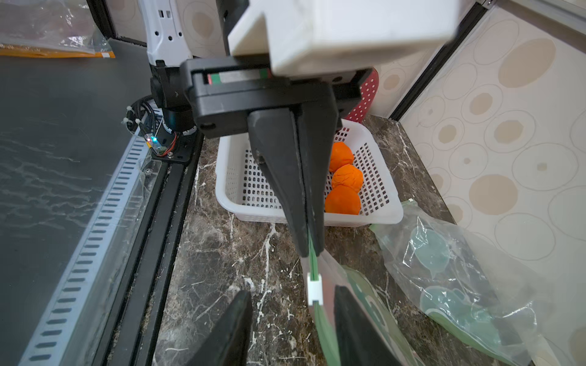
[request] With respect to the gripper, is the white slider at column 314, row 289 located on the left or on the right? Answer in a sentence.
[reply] To reach the white slider at column 314, row 289, the hand has to go right.
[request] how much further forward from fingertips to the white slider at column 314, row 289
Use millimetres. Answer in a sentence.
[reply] Looking down the gripper's axis, the fingertips are behind the white slider at column 314, row 289 by 12 mm.
